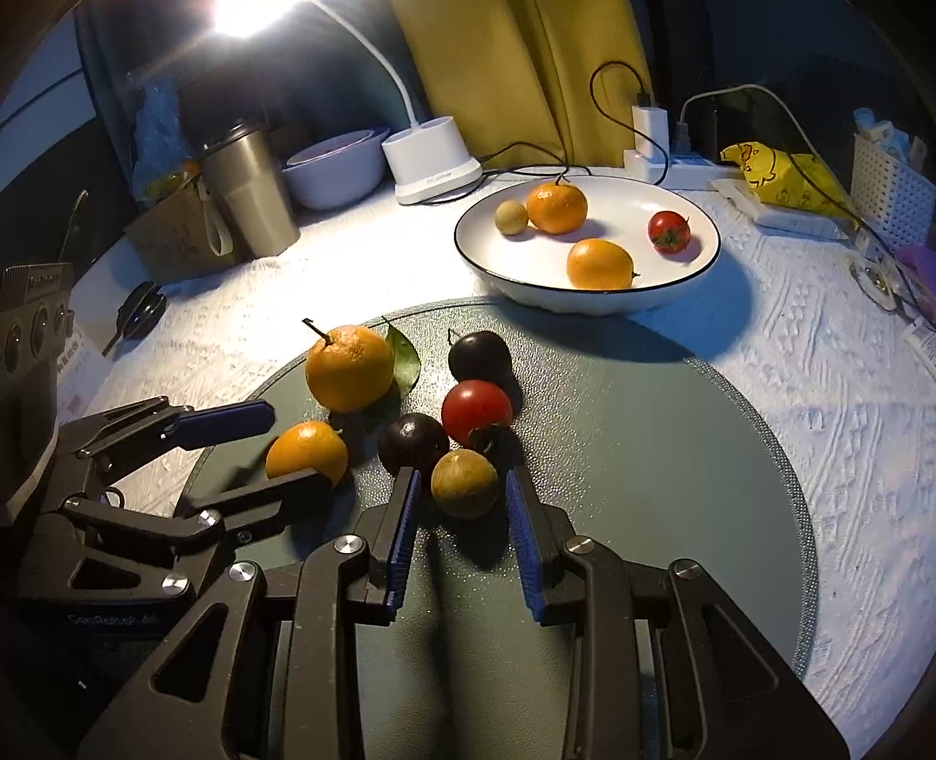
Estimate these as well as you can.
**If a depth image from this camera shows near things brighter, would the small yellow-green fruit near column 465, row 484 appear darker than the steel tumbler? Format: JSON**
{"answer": "no"}

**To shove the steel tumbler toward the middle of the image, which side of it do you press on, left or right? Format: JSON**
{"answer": "left"}

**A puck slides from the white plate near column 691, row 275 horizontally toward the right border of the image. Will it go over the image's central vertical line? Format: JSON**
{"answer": "no"}

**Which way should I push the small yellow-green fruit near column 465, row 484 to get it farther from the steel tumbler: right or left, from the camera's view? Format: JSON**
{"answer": "right"}

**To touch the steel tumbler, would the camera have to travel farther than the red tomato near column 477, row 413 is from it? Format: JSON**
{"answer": "yes"}

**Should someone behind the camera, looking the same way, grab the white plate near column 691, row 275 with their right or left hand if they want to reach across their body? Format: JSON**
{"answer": "left"}

